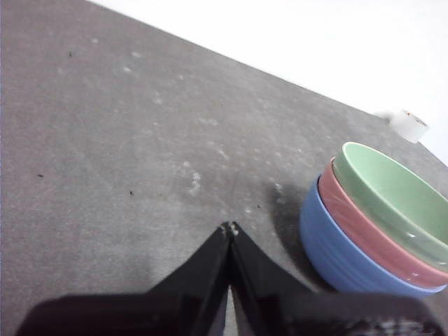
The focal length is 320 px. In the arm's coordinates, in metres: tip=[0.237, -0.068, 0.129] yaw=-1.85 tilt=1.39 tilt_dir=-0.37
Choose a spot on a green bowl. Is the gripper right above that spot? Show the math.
Green bowl: pixel (404, 206)
Spot straight below the gripper: below the picture
Error right in the picture ≈ 0.230 m
Error up in the picture ≈ 0.177 m
Picture right, in the arm's axes = (cos(yaw), sin(yaw)) = (cos(-1.85), sin(-1.85)) = (-0.276, -0.961)
Picture up, in the arm's axes = (-sin(yaw), cos(yaw)) = (0.961, -0.276)
Move = error right * picture right + error up * picture up = 0.230 * (-0.276, -0.961) + 0.177 * (0.961, -0.276) = (0.107, -0.270) m
Goal = tip + move = (0.237, -0.068) + (0.107, -0.270) = (0.344, -0.338) m
Distance to move = sqrt(0.107^2 + (-0.270)^2) = 0.290 m
Lined up (within 0.02 m)? 0.290 >= 0.02, so no
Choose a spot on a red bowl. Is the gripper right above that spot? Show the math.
Red bowl: pixel (361, 230)
Spot straight below the gripper: below the picture
Error right in the picture ≈ 0.127 m
Error up in the picture ≈ 0.086 m
Picture right, in the arm's axes = (cos(yaw), sin(yaw)) = (cos(-1.85), sin(-1.85)) = (-0.276, -0.961)
Picture up, in the arm's axes = (-sin(yaw), cos(yaw)) = (0.961, -0.276)
Move = error right * picture right + error up * picture up = 0.127 * (-0.276, -0.961) + 0.086 * (0.961, -0.276) = (0.048, -0.146) m
Goal = tip + move = (0.237, -0.068) + (0.048, -0.146) = (0.285, -0.214) m
Distance to move = sqrt(0.048^2 + (-0.146)^2) = 0.154 m
Lined up (within 0.02 m)? 0.154 >= 0.02, so no
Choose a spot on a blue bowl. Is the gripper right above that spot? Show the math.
Blue bowl: pixel (346, 267)
Spot straight below the gripper: below the picture
Error right in the picture ≈ 0.135 m
Error up in the picture ≈ 0.079 m
Picture right, in the arm's axes = (cos(yaw), sin(yaw)) = (cos(-1.85), sin(-1.85)) = (-0.276, -0.961)
Picture up, in the arm's axes = (-sin(yaw), cos(yaw)) = (0.961, -0.276)
Move = error right * picture right + error up * picture up = 0.135 * (-0.276, -0.961) + 0.079 * (0.961, -0.276) = (0.039, -0.152) m
Goal = tip + move = (0.237, -0.068) + (0.039, -0.152) = (0.276, -0.220) m
Distance to move = sqrt(0.039^2 + (-0.152)^2) = 0.157 m
Lined up (within 0.02 m)? 0.157 >= 0.02, so no
